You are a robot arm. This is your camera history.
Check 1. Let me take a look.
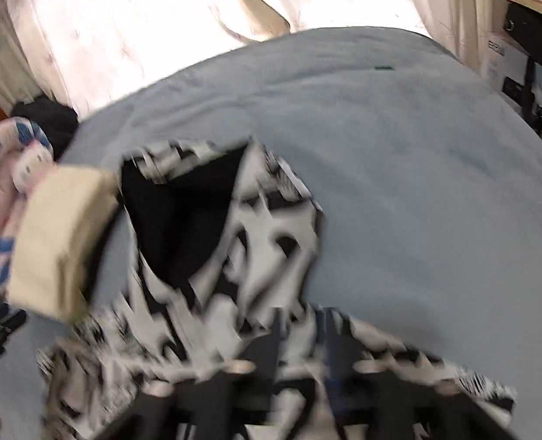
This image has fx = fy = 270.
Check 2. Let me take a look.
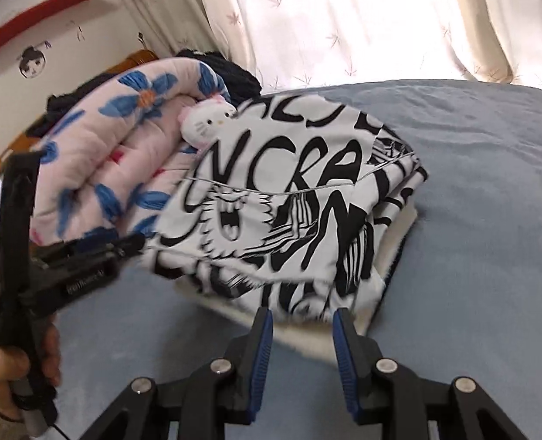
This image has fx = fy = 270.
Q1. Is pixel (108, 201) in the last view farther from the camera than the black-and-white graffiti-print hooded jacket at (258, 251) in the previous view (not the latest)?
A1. yes

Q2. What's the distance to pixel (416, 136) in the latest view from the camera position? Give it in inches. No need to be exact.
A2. about 21 inches

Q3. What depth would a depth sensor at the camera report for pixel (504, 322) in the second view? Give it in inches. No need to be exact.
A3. about 9 inches

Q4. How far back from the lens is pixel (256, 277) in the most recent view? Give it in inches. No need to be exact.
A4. about 11 inches

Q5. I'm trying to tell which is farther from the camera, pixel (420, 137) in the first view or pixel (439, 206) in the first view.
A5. pixel (420, 137) in the first view

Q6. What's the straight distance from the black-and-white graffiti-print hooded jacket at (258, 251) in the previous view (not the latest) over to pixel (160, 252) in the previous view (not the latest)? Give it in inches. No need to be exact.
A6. about 5 inches

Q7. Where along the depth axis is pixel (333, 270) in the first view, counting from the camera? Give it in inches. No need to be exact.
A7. about 11 inches

